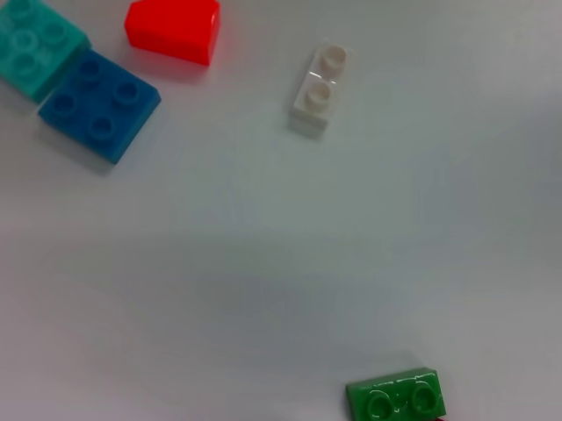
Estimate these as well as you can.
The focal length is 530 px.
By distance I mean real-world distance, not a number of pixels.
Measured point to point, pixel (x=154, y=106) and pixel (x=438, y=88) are 0.11 m apart.
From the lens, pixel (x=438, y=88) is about 0.22 m away.
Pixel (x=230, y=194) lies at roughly 0.20 m from the camera.
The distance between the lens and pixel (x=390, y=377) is 0.19 m.
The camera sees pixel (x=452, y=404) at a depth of 0.20 m.
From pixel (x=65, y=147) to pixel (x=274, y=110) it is 0.08 m.
